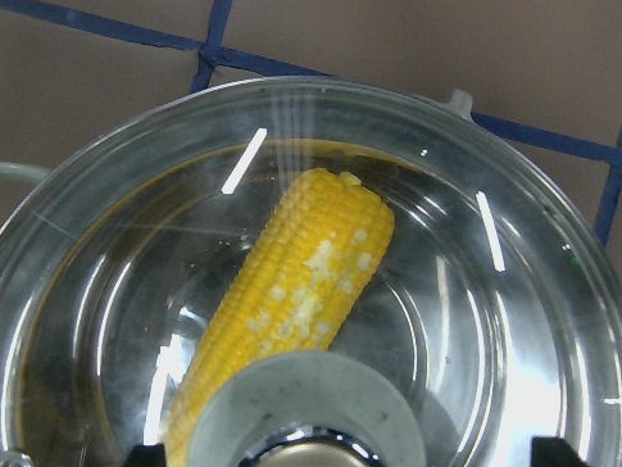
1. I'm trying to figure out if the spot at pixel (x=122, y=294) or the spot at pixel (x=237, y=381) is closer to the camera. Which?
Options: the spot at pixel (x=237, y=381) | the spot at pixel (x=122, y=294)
the spot at pixel (x=237, y=381)
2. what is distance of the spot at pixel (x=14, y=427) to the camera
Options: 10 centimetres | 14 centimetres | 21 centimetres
21 centimetres
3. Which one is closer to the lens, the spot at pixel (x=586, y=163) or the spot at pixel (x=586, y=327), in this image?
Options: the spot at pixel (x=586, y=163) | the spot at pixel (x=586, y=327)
the spot at pixel (x=586, y=327)
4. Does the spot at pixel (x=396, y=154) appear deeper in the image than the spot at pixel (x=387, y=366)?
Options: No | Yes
No
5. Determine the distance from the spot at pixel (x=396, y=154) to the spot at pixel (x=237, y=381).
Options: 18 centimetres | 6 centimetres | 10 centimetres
10 centimetres
